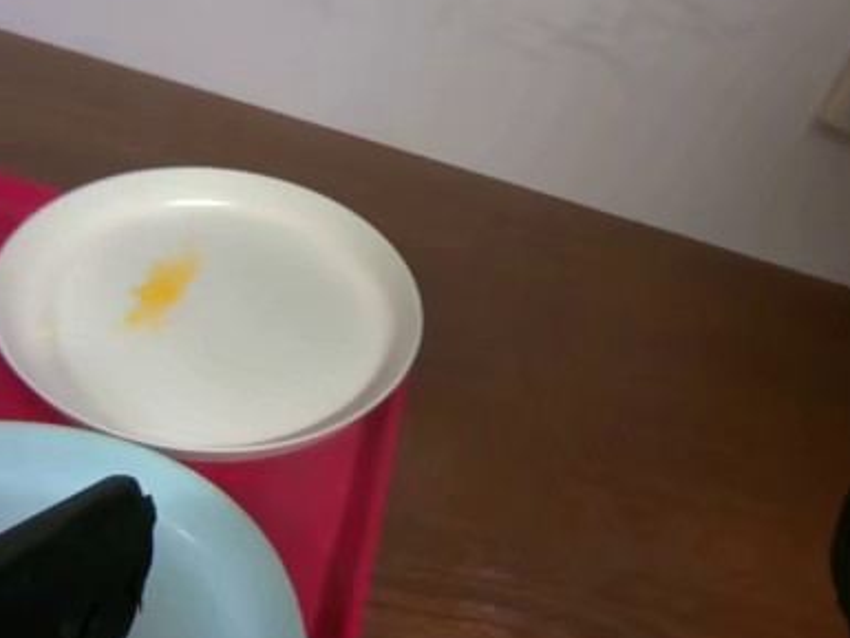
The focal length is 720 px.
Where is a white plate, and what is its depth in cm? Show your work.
Position in the image: (208, 303)
Edges: (8, 244), (402, 375)
Apparent size = sqrt((402 - 8)**2 + (375 - 244)**2) = 415 px
Physical size ~ 18.3 cm
Distance from the camera = focal length * physical size / apparent size = 720 * 18.3 / 415 = 31.7 cm
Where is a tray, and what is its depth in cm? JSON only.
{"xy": [310, 495], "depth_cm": 28.7}
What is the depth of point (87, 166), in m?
0.438
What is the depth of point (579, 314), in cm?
48.3
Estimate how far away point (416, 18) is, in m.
0.564
